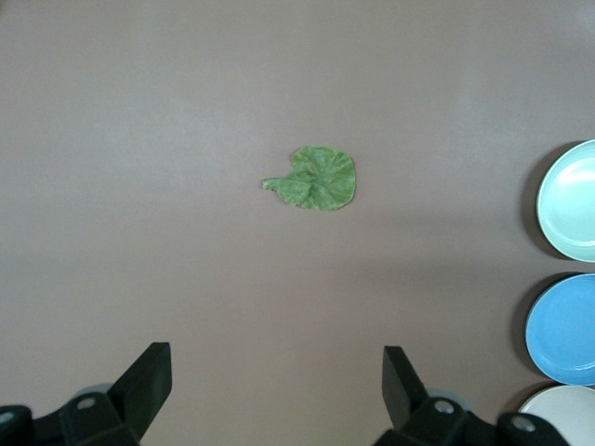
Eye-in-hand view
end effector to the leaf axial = 43.3 cm
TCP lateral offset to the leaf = 4.0 cm right
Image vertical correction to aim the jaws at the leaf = Up
